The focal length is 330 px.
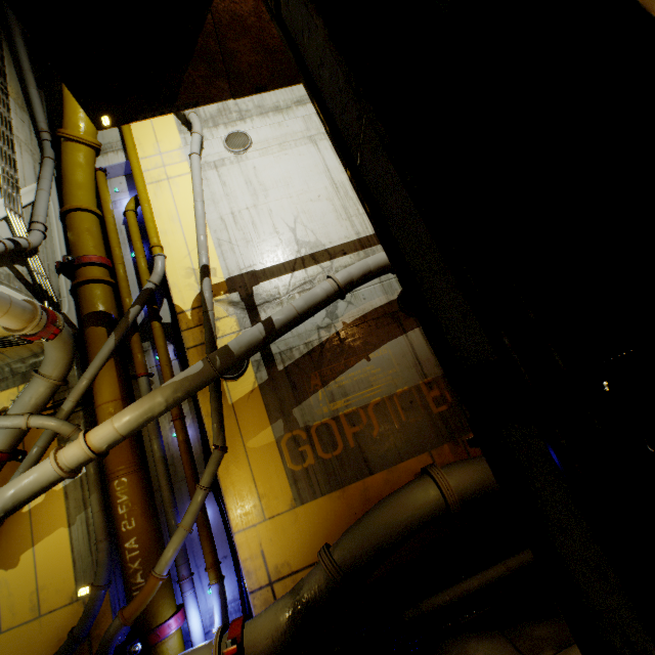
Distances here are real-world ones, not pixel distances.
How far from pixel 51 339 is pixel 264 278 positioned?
4391mm

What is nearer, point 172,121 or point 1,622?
point 1,622

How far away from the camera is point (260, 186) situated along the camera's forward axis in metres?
9.16

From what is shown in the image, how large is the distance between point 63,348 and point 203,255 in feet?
11.2

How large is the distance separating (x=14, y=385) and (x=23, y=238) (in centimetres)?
327

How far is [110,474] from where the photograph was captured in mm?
6586

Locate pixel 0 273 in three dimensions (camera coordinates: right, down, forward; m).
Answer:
(-6.09, -1.00, 6.10)

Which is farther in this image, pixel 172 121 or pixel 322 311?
pixel 172 121

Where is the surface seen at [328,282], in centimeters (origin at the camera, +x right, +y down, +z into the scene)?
(1, -95, 698)

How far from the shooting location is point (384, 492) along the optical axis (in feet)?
22.4

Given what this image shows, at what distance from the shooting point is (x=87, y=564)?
6281mm

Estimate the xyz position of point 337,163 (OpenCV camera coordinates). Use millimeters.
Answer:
(282, -4769, 9508)

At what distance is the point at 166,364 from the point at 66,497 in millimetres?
3162

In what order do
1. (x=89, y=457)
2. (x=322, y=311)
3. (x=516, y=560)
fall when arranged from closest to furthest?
(x=516, y=560) < (x=89, y=457) < (x=322, y=311)

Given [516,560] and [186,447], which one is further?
[186,447]

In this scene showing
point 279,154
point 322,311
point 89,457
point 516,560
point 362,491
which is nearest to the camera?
point 516,560

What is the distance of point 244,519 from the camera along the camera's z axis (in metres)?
6.60

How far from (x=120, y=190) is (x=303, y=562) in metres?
10.7

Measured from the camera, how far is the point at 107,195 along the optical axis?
9.02 metres

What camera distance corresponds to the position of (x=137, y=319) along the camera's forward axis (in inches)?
327

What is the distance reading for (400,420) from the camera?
7.30 meters

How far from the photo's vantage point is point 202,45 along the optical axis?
4.27 metres

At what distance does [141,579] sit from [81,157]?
10.0 meters
